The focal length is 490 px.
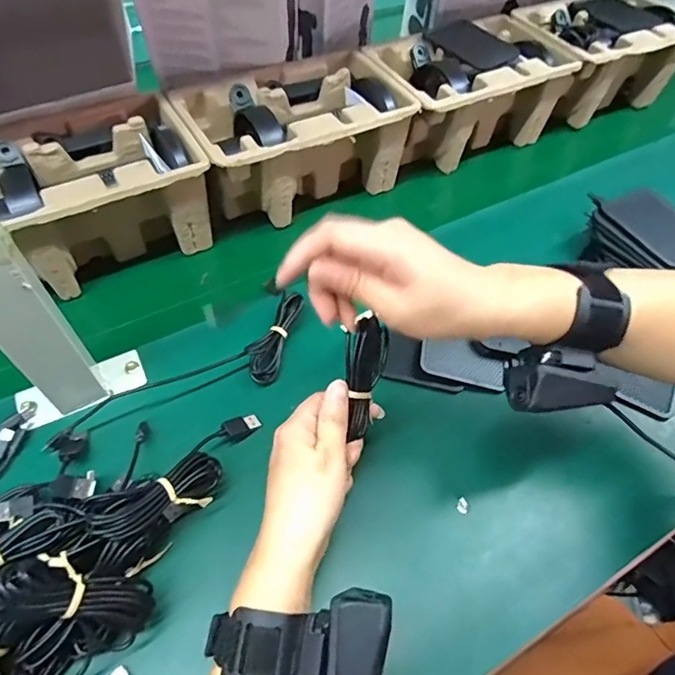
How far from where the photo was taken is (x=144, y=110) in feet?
1.645

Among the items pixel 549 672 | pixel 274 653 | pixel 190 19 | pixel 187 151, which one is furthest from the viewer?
pixel 190 19

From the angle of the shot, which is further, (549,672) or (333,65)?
(333,65)

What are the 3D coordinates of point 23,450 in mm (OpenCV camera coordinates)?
(-247, 89, 384)

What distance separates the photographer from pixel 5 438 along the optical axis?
38.0 cm

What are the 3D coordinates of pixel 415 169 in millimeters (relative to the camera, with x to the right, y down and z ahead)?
(97, -210, 611)

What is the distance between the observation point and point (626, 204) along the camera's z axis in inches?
19.66

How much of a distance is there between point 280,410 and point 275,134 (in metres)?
0.279

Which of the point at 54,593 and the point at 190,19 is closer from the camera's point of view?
the point at 54,593

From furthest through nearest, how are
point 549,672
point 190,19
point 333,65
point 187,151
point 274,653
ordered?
point 333,65 → point 190,19 → point 187,151 → point 549,672 → point 274,653

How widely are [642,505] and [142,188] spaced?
488mm

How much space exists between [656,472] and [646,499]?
23mm

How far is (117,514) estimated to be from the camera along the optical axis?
0.298 metres

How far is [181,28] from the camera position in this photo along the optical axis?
52.2 centimetres

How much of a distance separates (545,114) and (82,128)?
54.6cm

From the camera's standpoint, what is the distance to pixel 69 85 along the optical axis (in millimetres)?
577

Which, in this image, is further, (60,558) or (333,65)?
(333,65)

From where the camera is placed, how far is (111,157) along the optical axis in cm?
49.0

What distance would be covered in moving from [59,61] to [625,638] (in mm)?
807

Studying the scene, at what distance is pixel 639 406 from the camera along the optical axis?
0.418 m

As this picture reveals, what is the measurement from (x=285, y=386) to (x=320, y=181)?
0.267 metres

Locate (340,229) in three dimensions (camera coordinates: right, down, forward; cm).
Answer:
(0.2, -6.0, 27.0)

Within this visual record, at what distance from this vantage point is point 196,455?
0.355m
